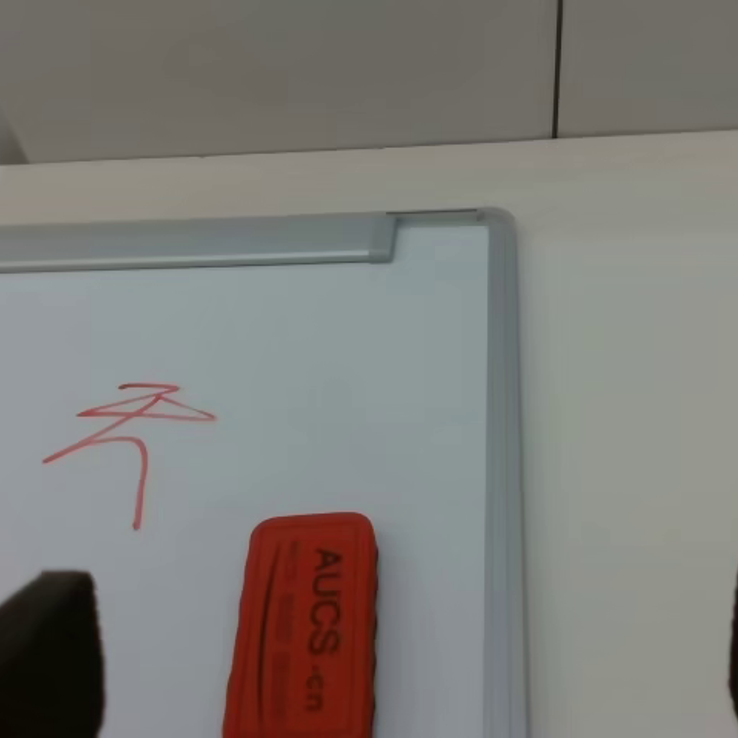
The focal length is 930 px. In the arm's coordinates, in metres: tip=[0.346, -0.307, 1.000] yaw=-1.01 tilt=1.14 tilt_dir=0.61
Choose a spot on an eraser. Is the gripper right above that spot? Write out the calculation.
Eraser: at (302, 631)
Spot straight below the gripper: below the picture
Gap right in the picture: about -0.059 m
Gap up in the picture: about 0.124 m
Picture right, in the arm's axes = (cos(yaw), sin(yaw)) = (cos(-1.01), sin(-1.01)) = (0.532, -0.847)
Picture up, in the arm's axes = (-sin(yaw), cos(yaw)) = (0.847, 0.532)
Move = gap right * picture right + gap up * picture up = -0.059 * (0.532, -0.847) + 0.124 * (0.847, 0.532) = (0.074, 0.116) m
Goal = tip + move = (0.346, -0.307) + (0.074, 0.116) = (0.420, -0.191) m
Length of the move = sqrt(0.074^2 + 0.116^2) = 0.138 m
Lined up (within 0.02 m)? 0.138 >= 0.02, so no
